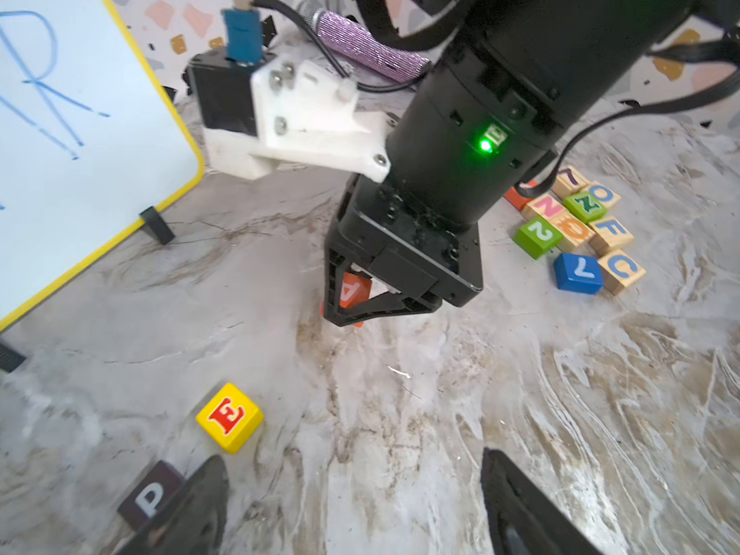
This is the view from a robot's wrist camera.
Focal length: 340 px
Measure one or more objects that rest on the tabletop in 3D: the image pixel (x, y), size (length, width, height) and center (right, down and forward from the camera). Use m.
blue letter block: [575, 273]; [0.033, 0.027, 0.016]; [0.181, -0.001, 0.301] m

